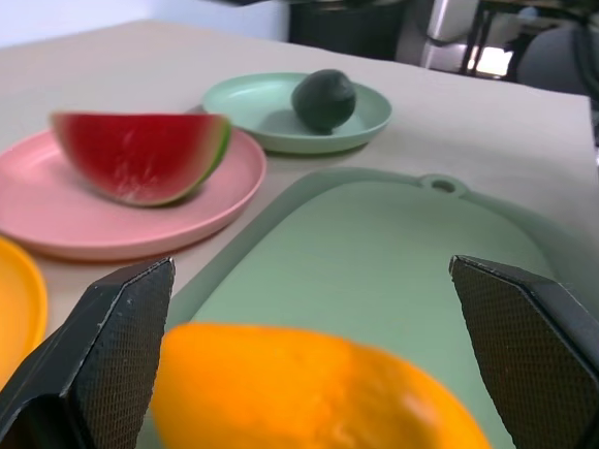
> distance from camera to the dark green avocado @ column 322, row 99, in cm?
The camera is 37.8 centimeters from the dark green avocado @ column 322, row 99.
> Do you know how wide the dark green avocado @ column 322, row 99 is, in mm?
Close to 60 millimeters.
